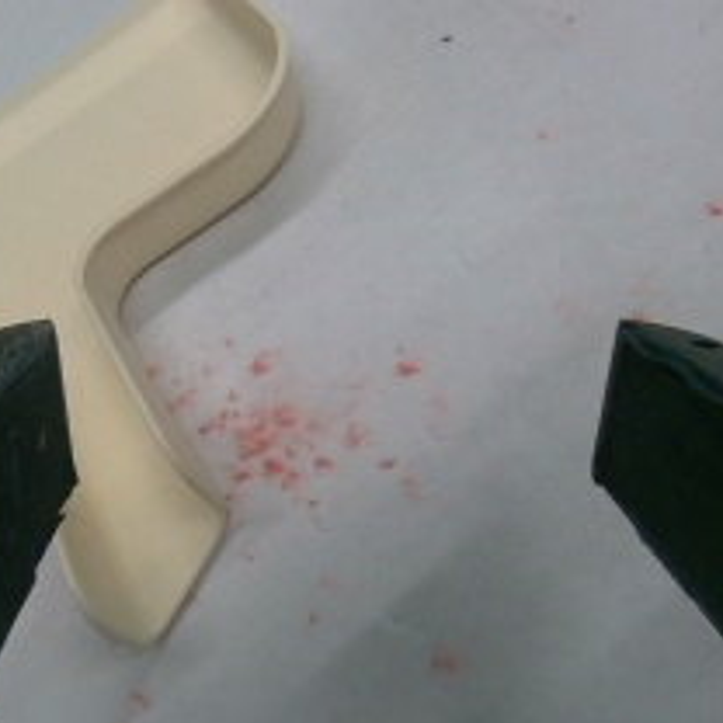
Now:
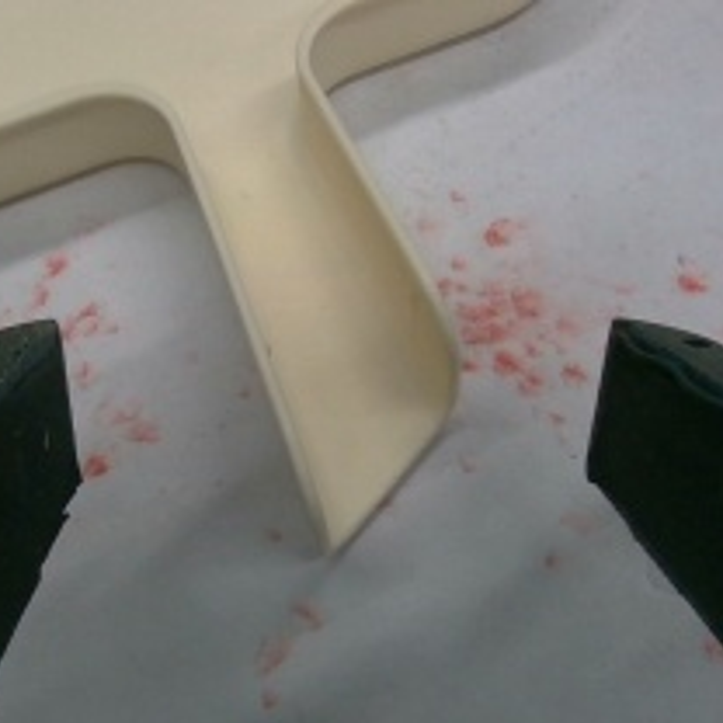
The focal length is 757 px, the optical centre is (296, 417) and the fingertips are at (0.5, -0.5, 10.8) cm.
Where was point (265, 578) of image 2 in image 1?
[109, 677]
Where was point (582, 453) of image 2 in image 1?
[336, 525]
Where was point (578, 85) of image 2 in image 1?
[314, 227]
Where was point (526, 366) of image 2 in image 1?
[287, 466]
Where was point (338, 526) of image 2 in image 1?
[155, 625]
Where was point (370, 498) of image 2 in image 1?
[176, 598]
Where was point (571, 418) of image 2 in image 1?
[325, 500]
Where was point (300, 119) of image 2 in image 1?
[86, 331]
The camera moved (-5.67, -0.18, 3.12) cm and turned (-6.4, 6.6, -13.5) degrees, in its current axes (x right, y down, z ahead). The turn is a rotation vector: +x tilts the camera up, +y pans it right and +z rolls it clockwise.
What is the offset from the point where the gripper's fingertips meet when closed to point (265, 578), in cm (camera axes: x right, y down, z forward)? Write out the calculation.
Same point in image 1: (109, 677)
Lens distortion: small
Corrected for the turn = (109, 677) rotated by (6.4, -6.6, 13.5) degrees = (-26, 534)
Disparity in x = -26 − 265 = -291 px
Pixels from centre = -26 − 296 = -322 px
Depth = (focal length × move right − pixels from centre × move ahead) ÷ disparity = (757 × (-5.67) − (-322) × 3.12) ÷ (-291) = (-4292.19 − (-1004.64)) ÷ (-291) = -3287.55 ÷ (-291) = 11.3 cm
Right of the camera = (x − centre x) × depth ÷ focal length = (265 − 296) × 11.3 ÷ 757 = -0.5 cm
Down from the camera = (y − centre y) × depth ÷ focal length = (578 − 417) × 11.3 ÷ 757 = 2.4 cm
Offset = (right, down, depth) − fingertips = (-0.5, 2.4, 11.3) − (0.5, -0.5, 10.8) = (-1.0, 2.9, 0.5) cm
Would closing now pinch that exact spot? no
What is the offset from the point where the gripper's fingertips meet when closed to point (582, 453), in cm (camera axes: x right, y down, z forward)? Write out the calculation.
Same point in image 1: (336, 525)
Lens distortion: small
Corrected for the turn = (336, 525) rotated by (6.4, -6.6, 13.5) degrees = (233, 437)
Disparity in x = 233 − 582 = -349 px
Pixels from centre = 233 − 296 = -63 px
Depth = (focal length × move right − pixels from centre × move ahead) ÷ disparity = (757 × (-5.67) − (-63) × 3.12) ÷ (-349) = (-4292.19 − (-196.56)) ÷ (-349) = -4095.63 ÷ (-349) = 11.7 cm
Right of the camera = (x − centre x) × depth ÷ focal length = (582 − 296) × 11.7 ÷ 757 = 4.4 cm
Down from the camera = (y − centre y) × depth ÷ focal length = (453 − 417) × 11.7 ÷ 757 = 0.6 cm
Offset = (right, down, depth) − fingertips = (4.4, 0.6, 11.7) − (0.5, -0.5, 10.8) = (3.9, 1.1, 0.9) cm
Would closing now pinch that exact spot? maybe
